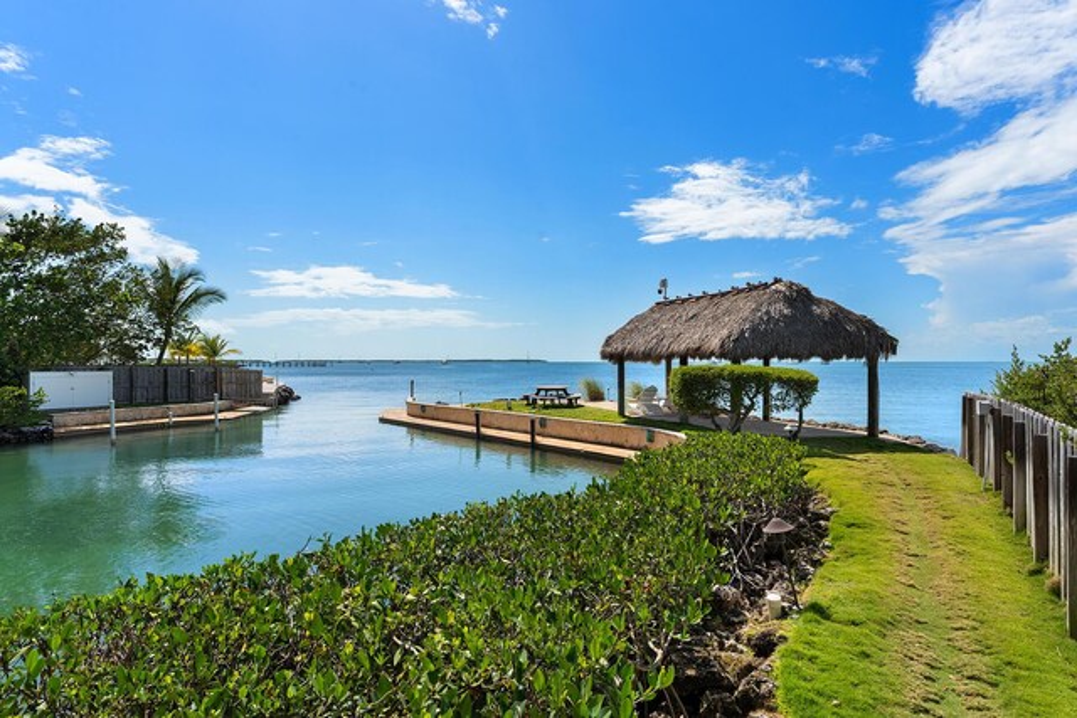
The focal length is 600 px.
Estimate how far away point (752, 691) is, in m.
3.398
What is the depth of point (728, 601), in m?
4.637
